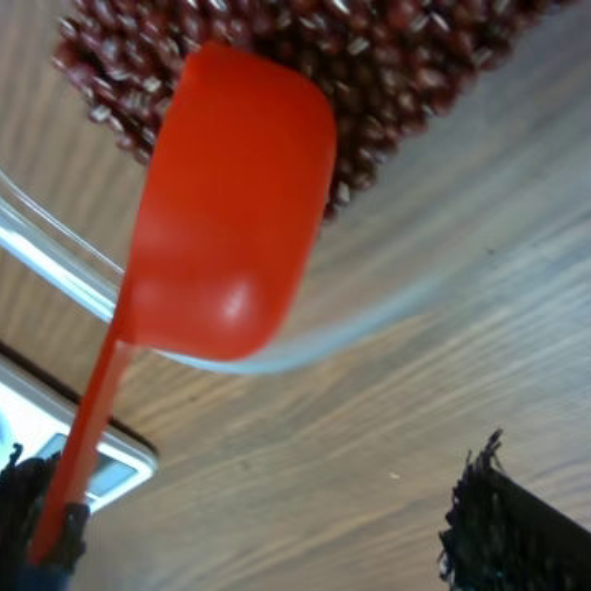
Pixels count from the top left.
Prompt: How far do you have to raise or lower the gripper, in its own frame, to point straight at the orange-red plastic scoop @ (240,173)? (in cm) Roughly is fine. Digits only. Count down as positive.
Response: -5

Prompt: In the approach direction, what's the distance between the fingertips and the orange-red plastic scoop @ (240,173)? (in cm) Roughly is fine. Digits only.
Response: 3

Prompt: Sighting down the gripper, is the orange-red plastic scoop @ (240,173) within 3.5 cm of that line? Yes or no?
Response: no

